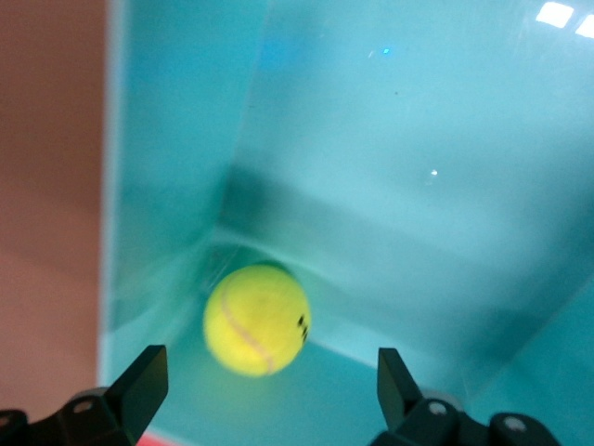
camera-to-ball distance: 20.4 cm.
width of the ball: 6.7 cm.
